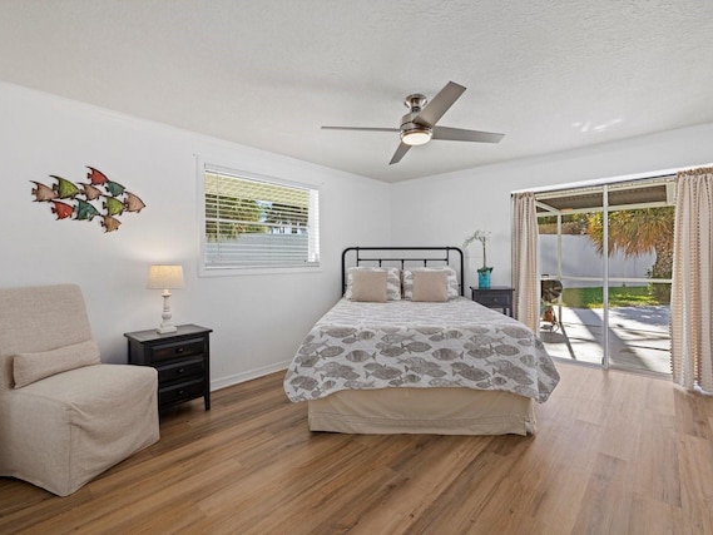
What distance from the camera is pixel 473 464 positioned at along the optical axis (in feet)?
7.13

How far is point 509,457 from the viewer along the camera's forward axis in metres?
2.22

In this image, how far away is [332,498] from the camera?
191 cm

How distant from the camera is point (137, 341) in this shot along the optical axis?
2.80m

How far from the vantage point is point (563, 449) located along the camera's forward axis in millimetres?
2287

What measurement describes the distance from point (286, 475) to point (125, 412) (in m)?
1.09

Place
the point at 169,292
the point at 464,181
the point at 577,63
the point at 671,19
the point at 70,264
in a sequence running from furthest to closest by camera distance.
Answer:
the point at 464,181 → the point at 169,292 → the point at 70,264 → the point at 577,63 → the point at 671,19

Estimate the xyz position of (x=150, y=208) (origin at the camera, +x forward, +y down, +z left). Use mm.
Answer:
(3185, -512, 1778)

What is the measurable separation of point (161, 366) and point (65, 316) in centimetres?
72

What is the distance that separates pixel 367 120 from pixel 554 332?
350 centimetres

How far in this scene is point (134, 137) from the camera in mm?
3063

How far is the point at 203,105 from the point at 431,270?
2.80 metres

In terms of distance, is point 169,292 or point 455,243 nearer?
point 169,292

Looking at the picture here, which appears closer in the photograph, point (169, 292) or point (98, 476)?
point (98, 476)

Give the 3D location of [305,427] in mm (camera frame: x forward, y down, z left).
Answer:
(2716, 1212, 382)

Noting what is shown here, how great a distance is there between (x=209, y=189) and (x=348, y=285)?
6.10 ft

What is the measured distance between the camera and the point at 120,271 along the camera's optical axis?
118 inches

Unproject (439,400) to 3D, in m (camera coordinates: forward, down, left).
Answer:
(2.56, 0.96, -0.60)

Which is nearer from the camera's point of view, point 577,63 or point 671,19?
point 671,19

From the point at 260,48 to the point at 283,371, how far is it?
321cm

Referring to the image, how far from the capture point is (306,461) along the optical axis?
2.26m

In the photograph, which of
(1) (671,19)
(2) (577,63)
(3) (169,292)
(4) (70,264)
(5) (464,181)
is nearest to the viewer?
(1) (671,19)

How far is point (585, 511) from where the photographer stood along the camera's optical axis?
1.72m
